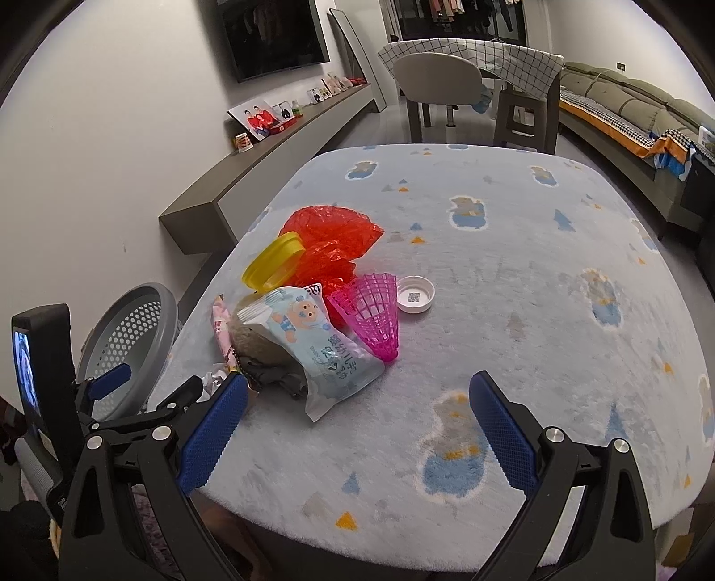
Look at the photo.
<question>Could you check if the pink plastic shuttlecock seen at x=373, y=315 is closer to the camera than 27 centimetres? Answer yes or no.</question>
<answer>yes</answer>
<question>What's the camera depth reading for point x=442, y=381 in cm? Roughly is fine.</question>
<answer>about 21 centimetres</answer>
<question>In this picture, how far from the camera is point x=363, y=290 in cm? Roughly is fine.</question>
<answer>about 22 centimetres</answer>
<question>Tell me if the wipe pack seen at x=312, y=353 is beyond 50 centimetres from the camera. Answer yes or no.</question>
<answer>no</answer>
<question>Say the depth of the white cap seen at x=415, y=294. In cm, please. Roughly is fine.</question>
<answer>about 27 centimetres</answer>
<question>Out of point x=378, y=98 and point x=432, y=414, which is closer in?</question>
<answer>point x=432, y=414</answer>
